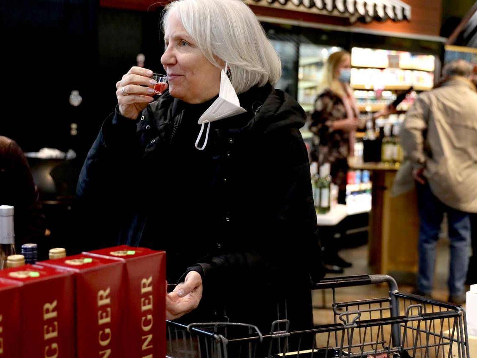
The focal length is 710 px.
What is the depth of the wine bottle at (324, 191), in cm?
553.5
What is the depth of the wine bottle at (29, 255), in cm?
128.3
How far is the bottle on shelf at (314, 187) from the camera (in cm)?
568.4
